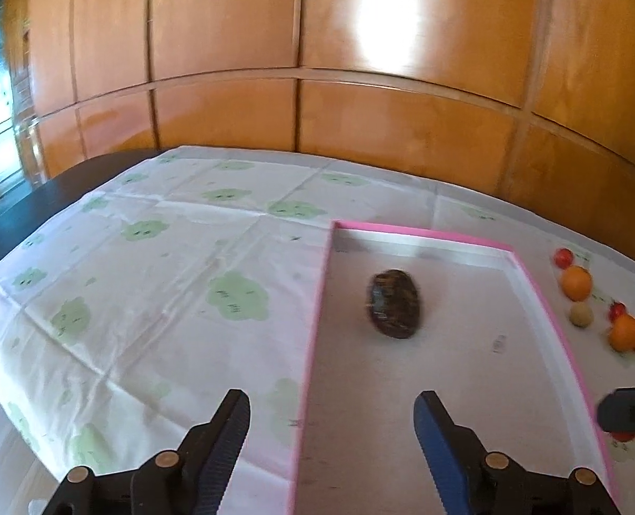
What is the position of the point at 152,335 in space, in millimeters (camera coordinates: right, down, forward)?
(-126, 55, 217)

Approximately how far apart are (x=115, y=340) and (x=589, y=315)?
0.433m

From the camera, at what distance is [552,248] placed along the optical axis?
1.193ft

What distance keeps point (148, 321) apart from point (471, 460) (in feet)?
0.796

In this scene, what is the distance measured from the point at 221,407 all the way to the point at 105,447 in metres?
0.131

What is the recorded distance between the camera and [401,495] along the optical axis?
0.129m

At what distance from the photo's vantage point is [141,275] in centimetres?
27.8

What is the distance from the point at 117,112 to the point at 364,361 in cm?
87.4

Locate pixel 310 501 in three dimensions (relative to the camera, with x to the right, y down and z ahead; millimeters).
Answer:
(-5, 120, 127)

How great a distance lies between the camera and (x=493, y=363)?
20.0 centimetres

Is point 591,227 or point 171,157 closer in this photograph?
point 591,227

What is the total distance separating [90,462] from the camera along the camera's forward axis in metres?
0.131

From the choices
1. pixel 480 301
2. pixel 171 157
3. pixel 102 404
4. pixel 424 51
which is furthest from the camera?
pixel 171 157

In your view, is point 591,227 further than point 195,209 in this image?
Yes

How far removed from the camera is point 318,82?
1.661 feet

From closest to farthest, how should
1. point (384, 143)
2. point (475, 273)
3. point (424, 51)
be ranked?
point (475, 273), point (424, 51), point (384, 143)

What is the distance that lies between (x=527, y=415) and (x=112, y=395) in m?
0.282

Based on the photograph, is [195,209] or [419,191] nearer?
[195,209]

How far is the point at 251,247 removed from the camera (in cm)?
31.4

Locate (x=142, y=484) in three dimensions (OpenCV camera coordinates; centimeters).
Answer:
(-4.0, 4.8, 5.0)

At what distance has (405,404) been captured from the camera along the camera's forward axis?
17.5 cm

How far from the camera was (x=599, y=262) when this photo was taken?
0.355 metres

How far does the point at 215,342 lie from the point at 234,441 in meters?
0.142
